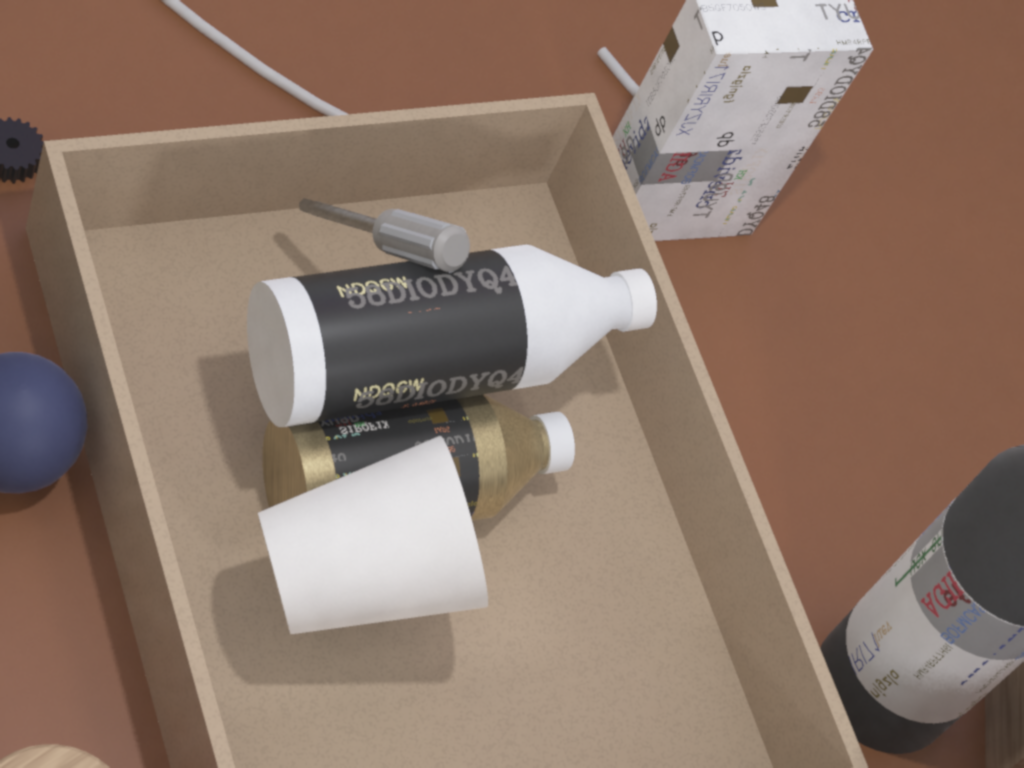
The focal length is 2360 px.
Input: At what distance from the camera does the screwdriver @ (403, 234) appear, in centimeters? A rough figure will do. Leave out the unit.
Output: 112
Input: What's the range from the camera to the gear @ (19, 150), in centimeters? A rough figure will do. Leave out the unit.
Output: 122
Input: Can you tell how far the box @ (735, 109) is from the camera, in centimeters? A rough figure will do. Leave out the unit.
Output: 123
